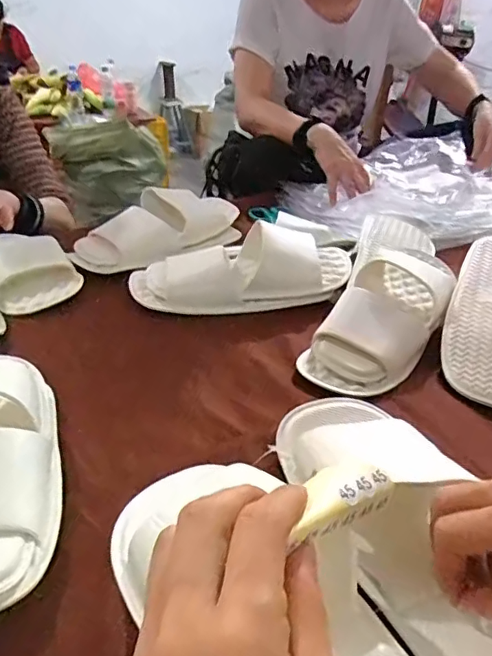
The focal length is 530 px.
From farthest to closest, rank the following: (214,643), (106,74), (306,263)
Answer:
1. (106,74)
2. (306,263)
3. (214,643)

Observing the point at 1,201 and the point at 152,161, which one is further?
the point at 152,161

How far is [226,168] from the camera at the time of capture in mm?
1354

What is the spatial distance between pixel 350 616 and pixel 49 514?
0.19 m

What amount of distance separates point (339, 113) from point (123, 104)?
1.60 meters

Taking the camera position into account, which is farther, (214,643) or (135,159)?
(135,159)

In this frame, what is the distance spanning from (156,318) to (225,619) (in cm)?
46.7

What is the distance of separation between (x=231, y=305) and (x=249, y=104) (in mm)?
604

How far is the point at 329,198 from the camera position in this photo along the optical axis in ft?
3.10

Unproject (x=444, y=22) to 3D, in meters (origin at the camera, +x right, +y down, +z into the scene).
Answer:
(0.826, -1.269, 2.189)

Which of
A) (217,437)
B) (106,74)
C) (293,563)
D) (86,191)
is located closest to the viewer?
(293,563)

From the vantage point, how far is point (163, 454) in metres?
0.41

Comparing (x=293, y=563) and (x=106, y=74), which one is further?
(x=106, y=74)

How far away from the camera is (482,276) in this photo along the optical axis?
0.56 m

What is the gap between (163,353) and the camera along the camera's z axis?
1.792ft

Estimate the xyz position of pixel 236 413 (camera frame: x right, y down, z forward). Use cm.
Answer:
(-0.8, 7.4, 45.7)

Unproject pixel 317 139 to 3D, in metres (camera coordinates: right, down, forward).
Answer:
(0.131, -0.342, 0.959)

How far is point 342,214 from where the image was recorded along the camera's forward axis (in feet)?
2.89

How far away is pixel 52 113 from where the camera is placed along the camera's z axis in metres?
2.35

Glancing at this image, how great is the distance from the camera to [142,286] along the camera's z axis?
632 millimetres

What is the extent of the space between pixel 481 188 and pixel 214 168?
0.70m

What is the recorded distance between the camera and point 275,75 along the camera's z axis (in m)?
1.11

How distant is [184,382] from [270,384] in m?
0.08
